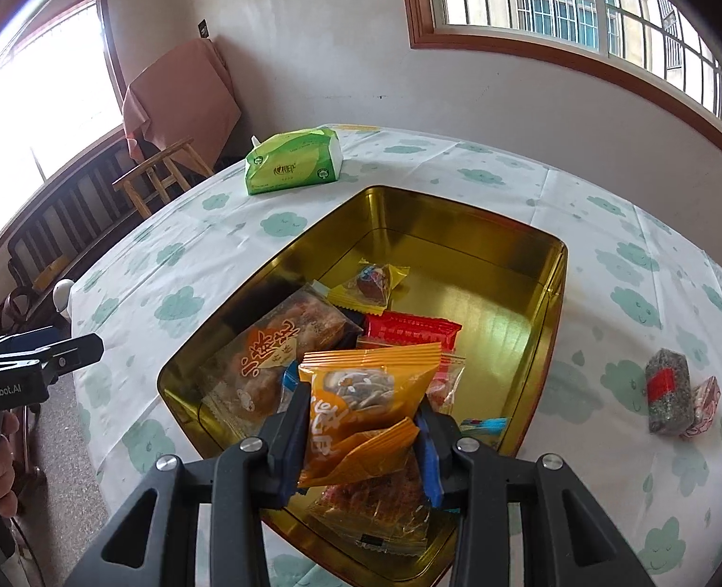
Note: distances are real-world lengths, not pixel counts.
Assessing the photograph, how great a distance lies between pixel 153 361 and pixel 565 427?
0.319 m

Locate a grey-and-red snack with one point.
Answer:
(666, 397)

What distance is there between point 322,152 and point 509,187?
0.819 feet

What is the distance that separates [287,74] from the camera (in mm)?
1353

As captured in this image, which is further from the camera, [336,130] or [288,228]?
[336,130]

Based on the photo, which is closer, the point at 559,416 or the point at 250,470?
the point at 250,470

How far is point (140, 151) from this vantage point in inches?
62.22

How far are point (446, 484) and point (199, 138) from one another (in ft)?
7.600

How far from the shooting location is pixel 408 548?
0.289 ft

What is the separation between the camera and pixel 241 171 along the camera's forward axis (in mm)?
498

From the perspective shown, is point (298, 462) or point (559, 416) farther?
point (559, 416)

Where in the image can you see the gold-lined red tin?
(458, 236)

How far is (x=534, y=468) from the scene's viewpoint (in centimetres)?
6.1

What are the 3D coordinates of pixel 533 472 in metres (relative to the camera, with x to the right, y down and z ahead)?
(0.049, 0.049, 0.060)

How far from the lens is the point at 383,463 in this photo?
0.088 metres

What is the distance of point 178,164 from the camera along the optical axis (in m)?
1.564

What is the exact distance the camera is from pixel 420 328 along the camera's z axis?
0.570 ft

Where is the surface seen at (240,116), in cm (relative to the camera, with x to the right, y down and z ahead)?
(-92.1, -139.2, 181.1)

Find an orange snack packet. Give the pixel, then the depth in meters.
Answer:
(364, 401), 0.093 meters

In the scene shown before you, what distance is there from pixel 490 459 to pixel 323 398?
5.8 centimetres
